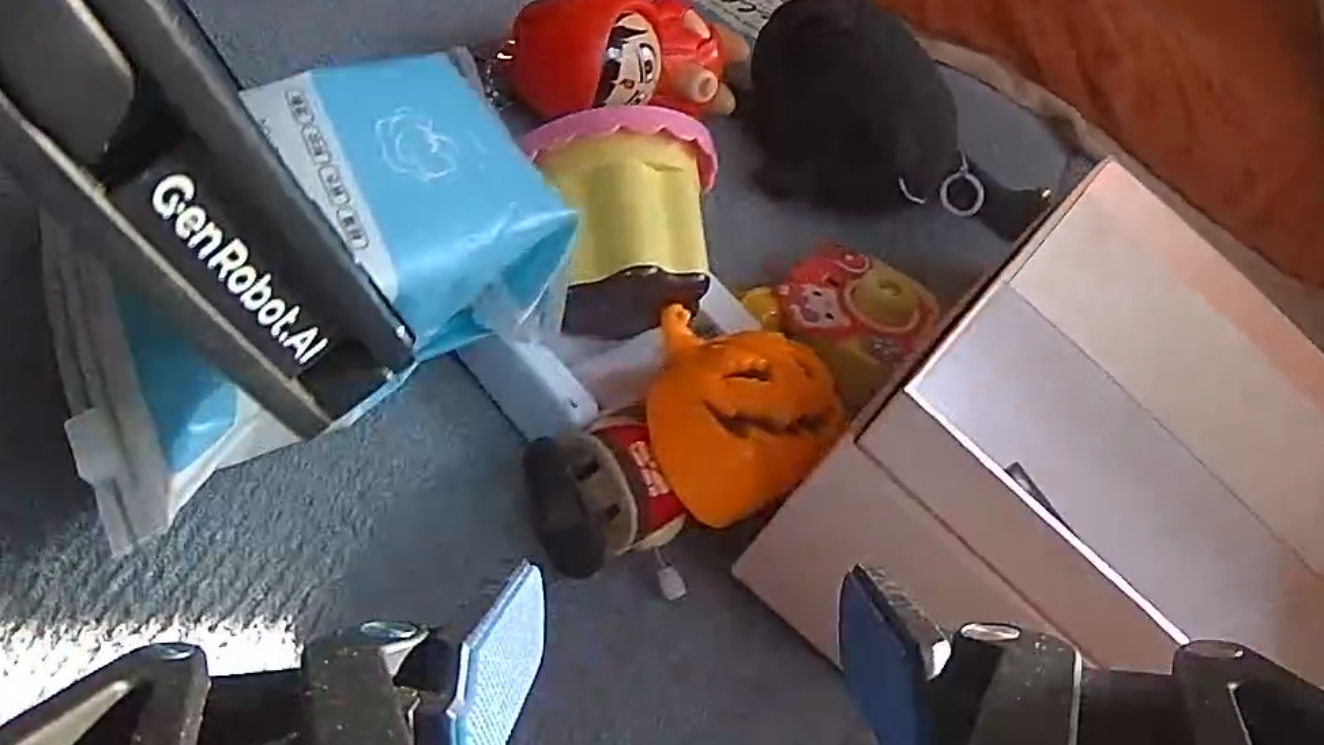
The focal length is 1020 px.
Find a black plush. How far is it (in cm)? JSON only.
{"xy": [845, 108], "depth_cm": 34.8}
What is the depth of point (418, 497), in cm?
21.4
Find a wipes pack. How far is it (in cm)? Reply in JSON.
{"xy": [405, 157], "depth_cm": 19.2}
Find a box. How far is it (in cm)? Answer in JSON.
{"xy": [1117, 458], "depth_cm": 32.8}
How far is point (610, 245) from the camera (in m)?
0.23
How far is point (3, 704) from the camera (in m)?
0.14
